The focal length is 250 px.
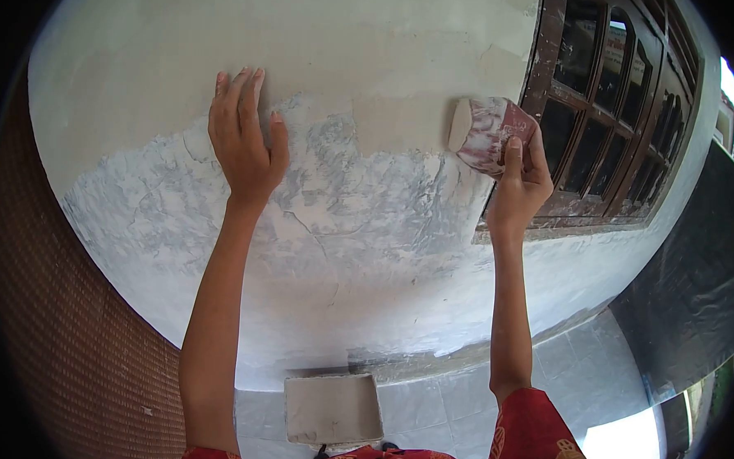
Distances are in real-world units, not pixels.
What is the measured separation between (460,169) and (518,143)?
0.352 ft

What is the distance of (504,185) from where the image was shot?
241 millimetres

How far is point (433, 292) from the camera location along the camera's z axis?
21.92 inches

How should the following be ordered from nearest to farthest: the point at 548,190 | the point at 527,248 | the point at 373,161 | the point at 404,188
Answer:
the point at 548,190
the point at 373,161
the point at 404,188
the point at 527,248

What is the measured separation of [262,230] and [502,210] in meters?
0.335

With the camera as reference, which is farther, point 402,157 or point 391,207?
point 391,207

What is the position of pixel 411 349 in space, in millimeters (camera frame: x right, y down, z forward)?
(163, 442, 845)

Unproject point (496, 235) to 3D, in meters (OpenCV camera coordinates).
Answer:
(0.152, 0.007, 0.270)

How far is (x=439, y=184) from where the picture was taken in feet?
1.154

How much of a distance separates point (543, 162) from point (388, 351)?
80.6 cm

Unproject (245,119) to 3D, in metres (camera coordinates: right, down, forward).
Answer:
(-0.121, -0.108, 0.212)

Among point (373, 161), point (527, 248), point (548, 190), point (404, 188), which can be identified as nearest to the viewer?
point (548, 190)

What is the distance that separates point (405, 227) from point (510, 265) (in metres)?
0.180

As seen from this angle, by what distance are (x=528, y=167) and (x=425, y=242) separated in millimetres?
222

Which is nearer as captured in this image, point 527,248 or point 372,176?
point 372,176

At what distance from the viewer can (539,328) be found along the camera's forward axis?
1.045m

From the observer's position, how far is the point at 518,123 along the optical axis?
0.753 ft

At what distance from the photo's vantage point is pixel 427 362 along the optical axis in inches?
39.91

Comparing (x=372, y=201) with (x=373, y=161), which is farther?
(x=372, y=201)

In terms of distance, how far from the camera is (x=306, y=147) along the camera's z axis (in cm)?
28.8

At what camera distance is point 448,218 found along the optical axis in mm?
397

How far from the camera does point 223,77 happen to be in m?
0.193

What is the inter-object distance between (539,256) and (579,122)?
348mm
